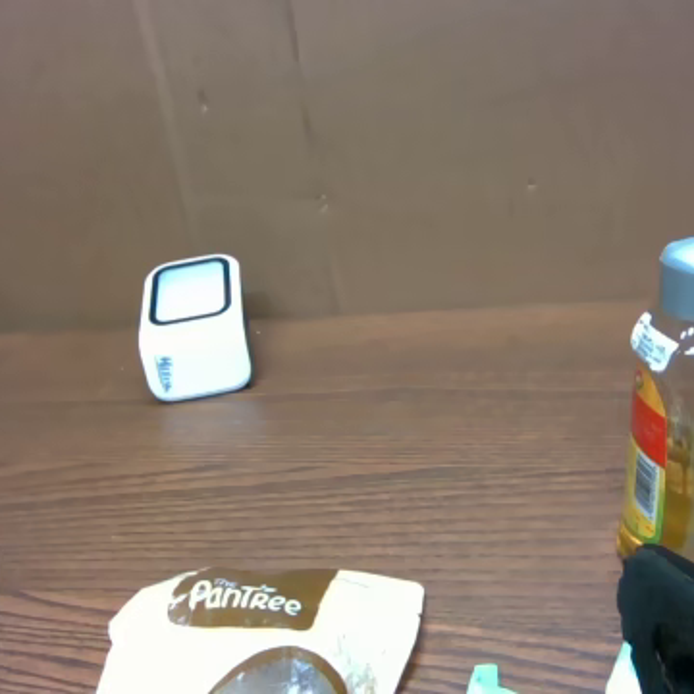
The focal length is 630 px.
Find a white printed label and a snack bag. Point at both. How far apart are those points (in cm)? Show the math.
White printed label: pixel (656, 347), depth ≈ 24.9 cm
Snack bag: pixel (222, 633), depth ≈ 27.0 cm
Offset in the image plane ≈ 21.6 cm
Depth offset = 27.0 − 24.9 = 2.1 cm
Total distance = √(offset in the image plane² + depth offset²) = √(21.6² + 2.1²) = 21.7 cm
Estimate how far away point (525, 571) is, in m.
0.32
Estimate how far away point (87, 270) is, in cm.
70.9
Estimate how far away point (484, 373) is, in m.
0.50
